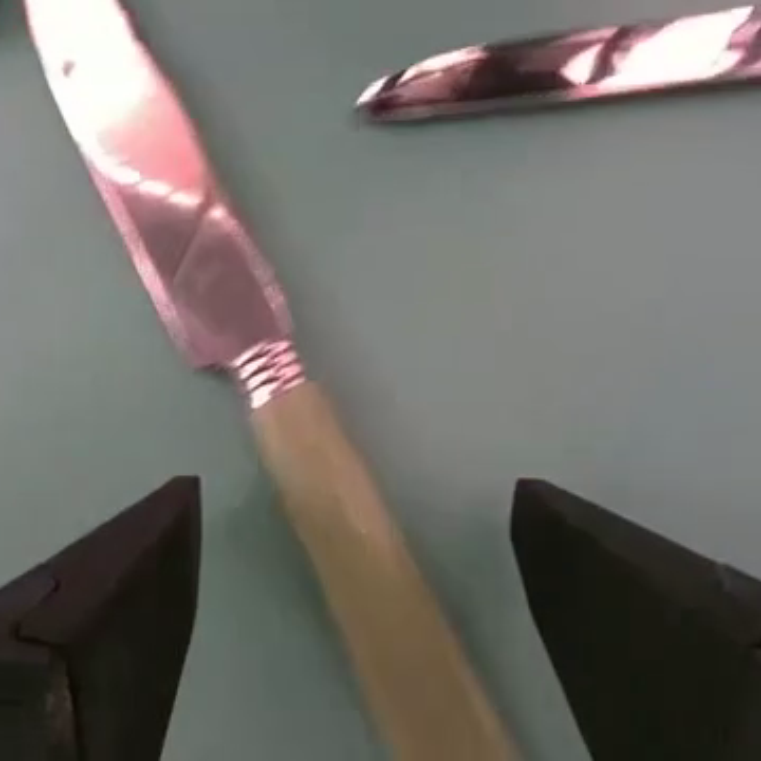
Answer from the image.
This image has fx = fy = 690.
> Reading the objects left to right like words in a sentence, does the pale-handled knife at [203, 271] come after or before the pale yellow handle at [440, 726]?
Before.
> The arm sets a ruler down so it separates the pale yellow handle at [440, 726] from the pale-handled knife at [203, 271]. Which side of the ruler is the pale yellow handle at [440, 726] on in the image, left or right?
Right.
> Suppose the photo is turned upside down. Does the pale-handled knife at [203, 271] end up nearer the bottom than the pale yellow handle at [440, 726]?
Yes.
